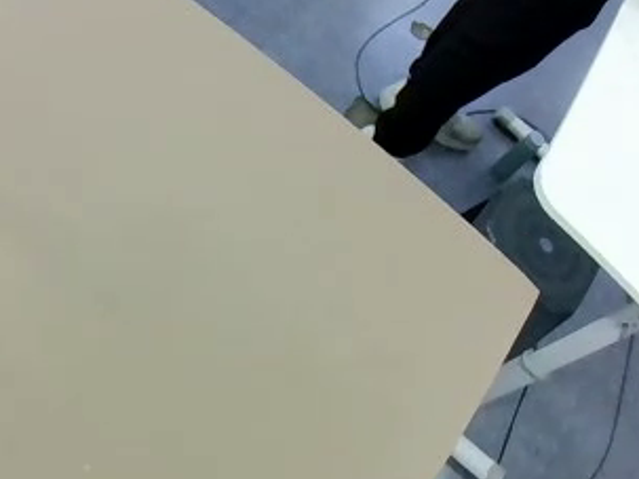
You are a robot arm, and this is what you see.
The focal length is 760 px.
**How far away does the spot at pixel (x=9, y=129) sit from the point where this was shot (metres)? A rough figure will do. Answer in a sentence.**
The distance from the camera to the spot at pixel (x=9, y=129) is 0.73 m.

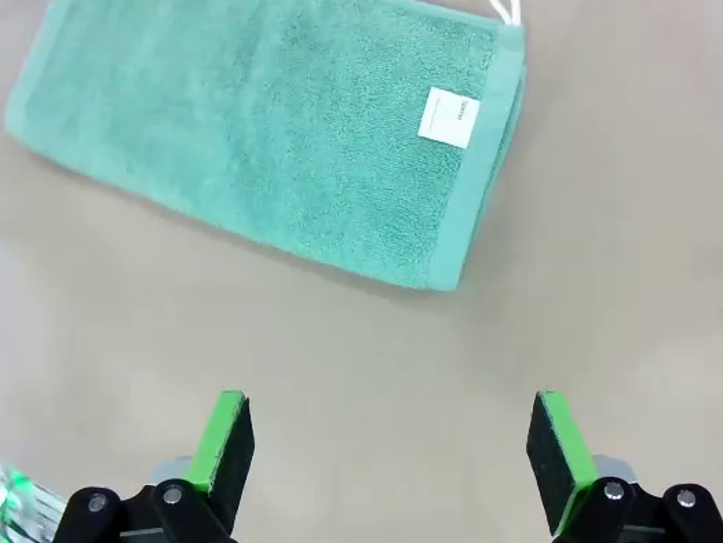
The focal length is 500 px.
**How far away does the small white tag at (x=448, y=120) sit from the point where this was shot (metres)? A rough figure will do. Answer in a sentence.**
The distance from the camera to the small white tag at (x=448, y=120) is 0.30 m.

